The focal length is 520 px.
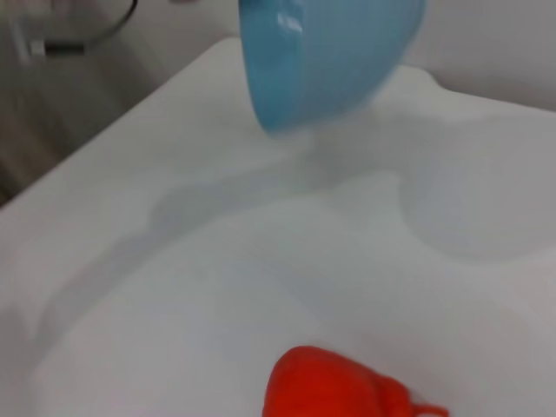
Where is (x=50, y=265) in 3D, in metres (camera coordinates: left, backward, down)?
(0.250, -0.569, 0.060)

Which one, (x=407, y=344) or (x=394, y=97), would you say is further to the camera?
(x=394, y=97)

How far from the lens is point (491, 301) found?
338 millimetres

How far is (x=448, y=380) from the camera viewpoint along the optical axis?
1.025 feet

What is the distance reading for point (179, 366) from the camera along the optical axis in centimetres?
39.6

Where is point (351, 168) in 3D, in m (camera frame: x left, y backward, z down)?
(-0.062, -0.483, -0.038)

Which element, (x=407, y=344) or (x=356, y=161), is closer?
(x=407, y=344)

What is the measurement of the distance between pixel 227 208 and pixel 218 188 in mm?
40

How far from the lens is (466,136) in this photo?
45.7 centimetres

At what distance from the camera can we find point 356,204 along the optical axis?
0.447 meters

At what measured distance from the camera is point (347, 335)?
1.176 ft

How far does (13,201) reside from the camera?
2.339 feet

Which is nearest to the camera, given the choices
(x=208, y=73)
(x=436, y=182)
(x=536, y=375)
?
(x=536, y=375)

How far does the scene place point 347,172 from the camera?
0.482 meters

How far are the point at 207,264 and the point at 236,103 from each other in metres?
0.265

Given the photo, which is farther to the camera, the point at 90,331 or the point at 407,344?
the point at 90,331

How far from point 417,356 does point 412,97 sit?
28.9 centimetres

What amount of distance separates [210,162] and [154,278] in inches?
6.24

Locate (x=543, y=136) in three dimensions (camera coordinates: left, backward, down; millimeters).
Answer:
(-207, -423, -58)

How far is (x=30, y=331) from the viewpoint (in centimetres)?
50.2

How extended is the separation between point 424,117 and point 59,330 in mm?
391

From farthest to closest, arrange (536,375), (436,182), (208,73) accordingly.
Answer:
1. (208,73)
2. (436,182)
3. (536,375)

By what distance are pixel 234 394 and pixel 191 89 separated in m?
0.490
